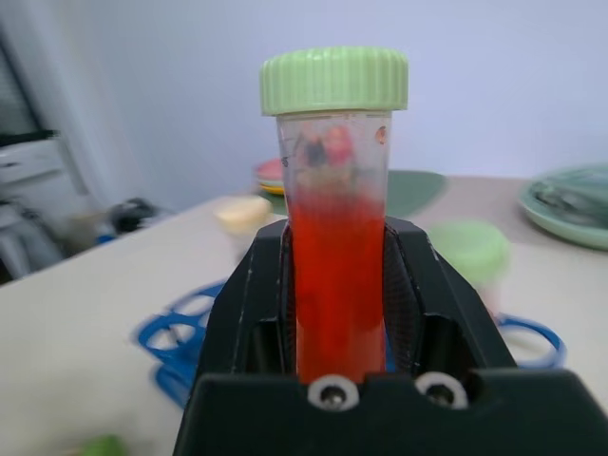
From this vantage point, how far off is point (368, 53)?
about 0.068 m

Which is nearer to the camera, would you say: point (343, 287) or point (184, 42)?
point (343, 287)

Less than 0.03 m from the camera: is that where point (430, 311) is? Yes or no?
no

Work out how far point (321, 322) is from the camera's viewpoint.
about 0.091 m

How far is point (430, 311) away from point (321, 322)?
about 0.033 m

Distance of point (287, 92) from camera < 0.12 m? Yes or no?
yes

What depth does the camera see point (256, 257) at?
about 0.078 m

